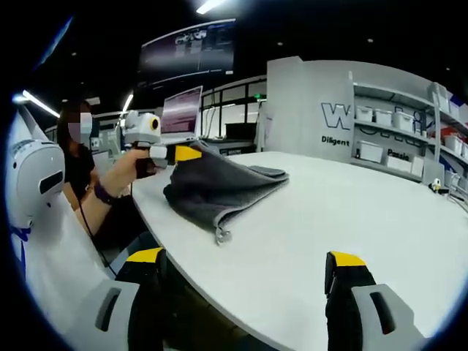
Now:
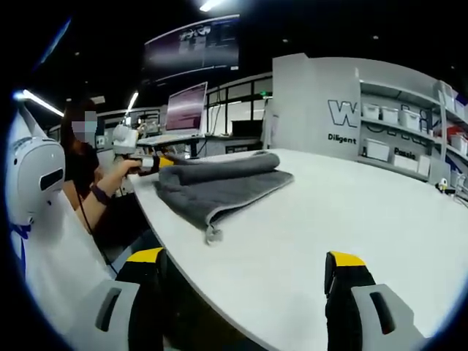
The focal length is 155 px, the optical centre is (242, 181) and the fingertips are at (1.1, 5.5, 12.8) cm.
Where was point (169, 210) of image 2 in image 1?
[174, 213]
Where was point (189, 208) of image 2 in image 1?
[196, 211]
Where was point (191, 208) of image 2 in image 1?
[197, 210]
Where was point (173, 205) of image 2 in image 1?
[179, 208]
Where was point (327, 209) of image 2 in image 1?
[321, 210]
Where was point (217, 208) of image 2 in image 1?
[225, 211]
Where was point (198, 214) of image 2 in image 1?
[205, 216]
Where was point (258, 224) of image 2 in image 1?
[259, 226]
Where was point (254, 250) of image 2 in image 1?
[257, 250]
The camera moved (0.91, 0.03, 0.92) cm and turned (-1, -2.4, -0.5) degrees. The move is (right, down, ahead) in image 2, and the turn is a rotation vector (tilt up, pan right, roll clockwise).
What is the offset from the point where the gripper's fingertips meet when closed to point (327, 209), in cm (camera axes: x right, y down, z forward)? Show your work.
In image 1: (321, 210)
Lens distortion: too large to triangulate
Estimated depth ≈ 28.7 cm
Right of the camera ≈ 17.7 cm
Down from the camera ≈ 5.8 cm
From the fingertips = (right, down, depth) - fingertips = (17.7, 5.8, 28.7) - (1.1, 5.5, 12.8) = (16.6, 0.3, 15.9) cm
Between the fingers? no
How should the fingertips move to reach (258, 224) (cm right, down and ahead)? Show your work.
In image 1: (259, 226)
Lens distortion: small
Without the rotation = (259, 226) rotated by (1, 2.4, 0.5) degrees = (265, 223)
Parallax in x = 265 - 258 = 7 px, too small to triangulate
Estimated depth ≈ 24.3 cm
Right of the camera ≈ 2.6 cm
Down from the camera ≈ 6.9 cm
From the fingertips = (right, down, depth) - fingertips = (2.6, 6.9, 24.3) - (1.1, 5.5, 12.8) = (1.5, 1.4, 11.5) cm
Between the fingers? no
